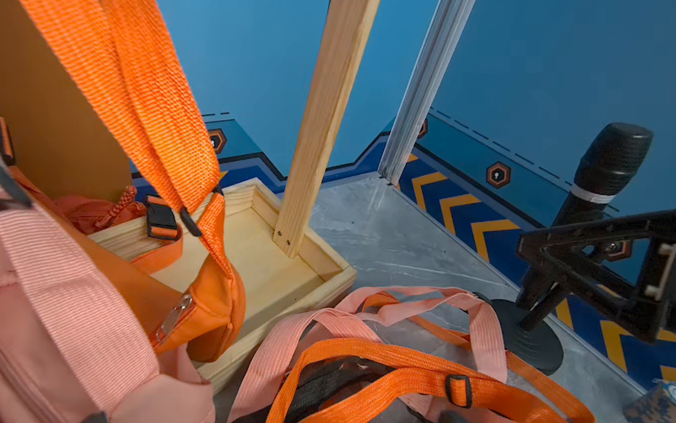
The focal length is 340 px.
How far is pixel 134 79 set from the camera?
0.13 metres

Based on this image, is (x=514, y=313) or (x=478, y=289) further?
(x=478, y=289)

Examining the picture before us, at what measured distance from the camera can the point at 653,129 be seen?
21.86 inches

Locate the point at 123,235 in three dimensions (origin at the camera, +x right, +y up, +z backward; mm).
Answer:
(-281, -28, -397)

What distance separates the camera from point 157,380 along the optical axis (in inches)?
6.68

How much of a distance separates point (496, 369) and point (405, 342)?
0.349ft

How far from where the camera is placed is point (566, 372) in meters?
0.52

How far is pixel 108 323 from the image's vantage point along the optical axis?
143 mm

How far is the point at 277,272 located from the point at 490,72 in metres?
0.52

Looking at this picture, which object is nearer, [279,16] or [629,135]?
[629,135]

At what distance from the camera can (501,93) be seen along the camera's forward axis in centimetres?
68.8

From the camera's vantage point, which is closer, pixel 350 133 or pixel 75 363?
pixel 75 363

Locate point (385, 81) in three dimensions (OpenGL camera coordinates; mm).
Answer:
(85, 241, -726)

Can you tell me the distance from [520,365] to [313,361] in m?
0.29

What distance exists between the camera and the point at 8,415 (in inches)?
6.51

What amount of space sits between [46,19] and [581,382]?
2.158 ft

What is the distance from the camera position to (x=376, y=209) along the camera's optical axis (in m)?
0.71

